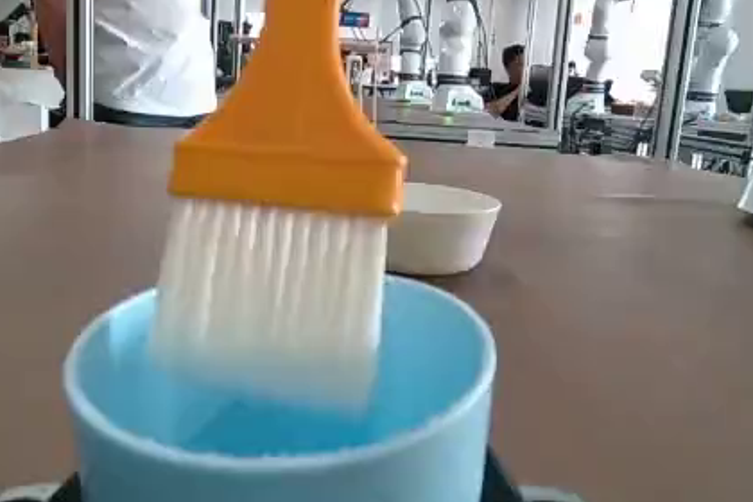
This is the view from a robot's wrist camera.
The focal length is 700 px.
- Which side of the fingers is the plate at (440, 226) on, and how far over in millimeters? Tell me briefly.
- 67mm to the right, roughly.
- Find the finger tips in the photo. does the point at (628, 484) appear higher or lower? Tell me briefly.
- The point at (628, 484) is lower in the photo.
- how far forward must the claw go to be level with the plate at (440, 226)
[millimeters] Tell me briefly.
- Estimated 298mm.
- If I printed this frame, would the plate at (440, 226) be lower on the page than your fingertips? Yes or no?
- No.
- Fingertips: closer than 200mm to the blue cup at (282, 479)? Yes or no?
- yes
